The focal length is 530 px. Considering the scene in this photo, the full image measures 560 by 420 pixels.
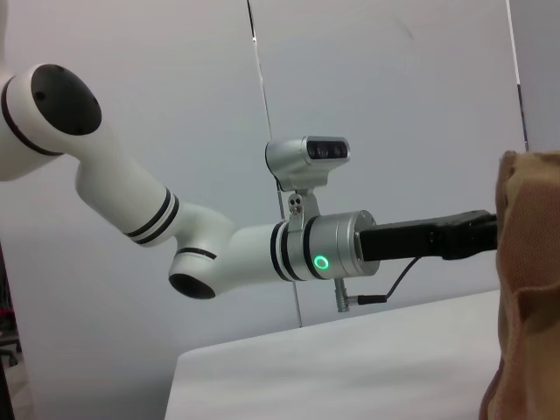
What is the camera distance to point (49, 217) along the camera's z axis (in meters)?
0.794

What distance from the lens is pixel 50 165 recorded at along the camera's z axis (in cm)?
78.7

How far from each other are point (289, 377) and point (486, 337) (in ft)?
0.870

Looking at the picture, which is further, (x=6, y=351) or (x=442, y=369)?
(x=6, y=351)

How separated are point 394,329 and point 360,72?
39.5 centimetres

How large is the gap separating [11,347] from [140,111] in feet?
10.423

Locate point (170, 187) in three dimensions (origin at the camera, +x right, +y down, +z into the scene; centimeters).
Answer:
(-17.8, -3.6, 81.5)

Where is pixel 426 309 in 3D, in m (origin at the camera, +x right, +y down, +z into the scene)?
(0.224, 0.156, 0.848)

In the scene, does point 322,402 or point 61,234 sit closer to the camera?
point 322,402

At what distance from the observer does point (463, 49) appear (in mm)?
838

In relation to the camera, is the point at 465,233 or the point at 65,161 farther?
the point at 65,161

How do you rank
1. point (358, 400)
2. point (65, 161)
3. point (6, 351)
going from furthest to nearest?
point (6, 351) > point (65, 161) > point (358, 400)

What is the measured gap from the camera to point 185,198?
820 mm

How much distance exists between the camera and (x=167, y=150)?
2.658 feet

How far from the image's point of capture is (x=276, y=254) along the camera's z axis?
21.00 inches

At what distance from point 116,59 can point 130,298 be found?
36.1cm

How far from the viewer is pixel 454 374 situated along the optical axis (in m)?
0.608

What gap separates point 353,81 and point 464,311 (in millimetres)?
391

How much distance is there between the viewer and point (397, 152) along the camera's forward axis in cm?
84.7

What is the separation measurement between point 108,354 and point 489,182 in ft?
2.176

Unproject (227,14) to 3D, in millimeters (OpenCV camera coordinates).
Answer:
(-87, -295, 799)

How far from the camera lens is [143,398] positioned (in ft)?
2.743

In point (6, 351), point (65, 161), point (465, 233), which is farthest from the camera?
point (6, 351)
